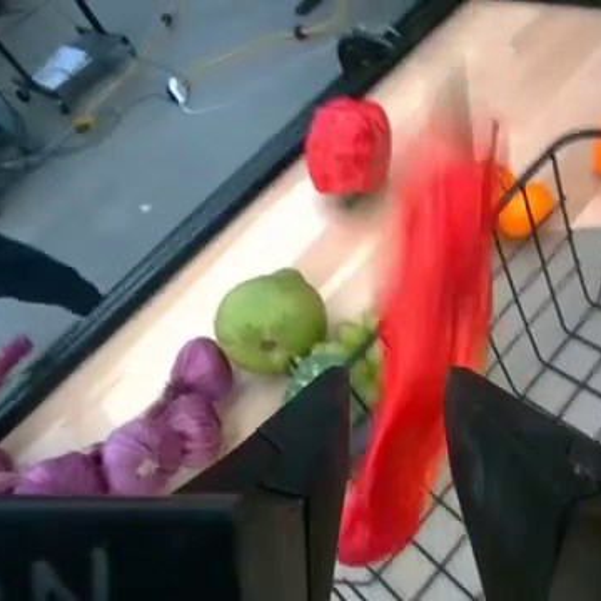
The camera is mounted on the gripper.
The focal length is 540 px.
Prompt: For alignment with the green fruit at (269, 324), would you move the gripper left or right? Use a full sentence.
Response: The side of the gripper that the green fruit at (269, 324) is on is the left.

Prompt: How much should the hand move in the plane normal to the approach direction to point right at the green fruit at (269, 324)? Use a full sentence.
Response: Aligning the claw with the green fruit at (269, 324) in the tool frame takes 0.063 meters left and 0.086 meters down.

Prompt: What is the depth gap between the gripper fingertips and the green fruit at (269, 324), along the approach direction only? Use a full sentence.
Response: The approach depth from the fingertips to the green fruit at (269, 324) is about 0.255 meters.

